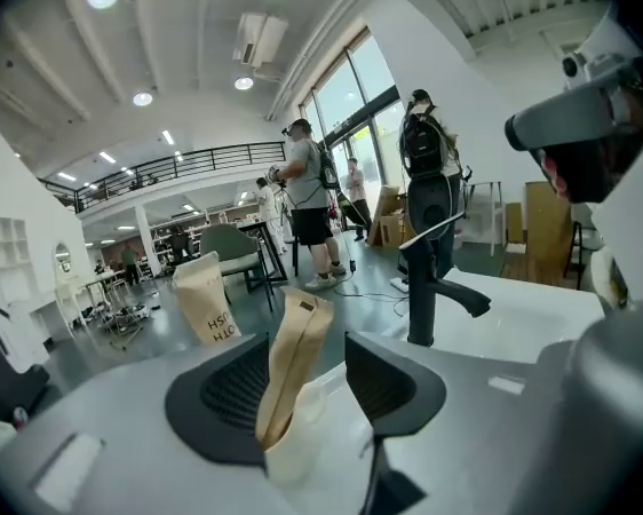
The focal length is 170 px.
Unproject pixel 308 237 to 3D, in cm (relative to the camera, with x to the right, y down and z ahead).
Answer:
(-12.7, -19.4, 165.0)

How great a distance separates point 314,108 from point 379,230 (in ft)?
14.590

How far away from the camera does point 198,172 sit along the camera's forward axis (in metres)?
4.341

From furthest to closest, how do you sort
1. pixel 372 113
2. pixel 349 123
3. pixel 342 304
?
pixel 349 123 → pixel 372 113 → pixel 342 304

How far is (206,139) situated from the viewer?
14.091 feet

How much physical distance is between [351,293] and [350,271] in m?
0.486

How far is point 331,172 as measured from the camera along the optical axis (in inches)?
61.43

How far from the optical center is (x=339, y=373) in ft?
0.746

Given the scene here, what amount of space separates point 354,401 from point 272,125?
743.3cm

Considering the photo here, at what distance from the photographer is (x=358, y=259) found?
7.440 ft

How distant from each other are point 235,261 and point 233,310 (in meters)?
0.490

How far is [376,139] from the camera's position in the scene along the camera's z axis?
3.025m

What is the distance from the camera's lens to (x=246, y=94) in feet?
14.066

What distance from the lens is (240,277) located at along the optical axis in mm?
2440

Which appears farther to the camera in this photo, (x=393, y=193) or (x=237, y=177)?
(x=237, y=177)

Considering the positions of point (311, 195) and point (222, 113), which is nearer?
point (311, 195)

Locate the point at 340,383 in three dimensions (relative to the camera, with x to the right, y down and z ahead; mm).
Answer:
(29, 179, 215)
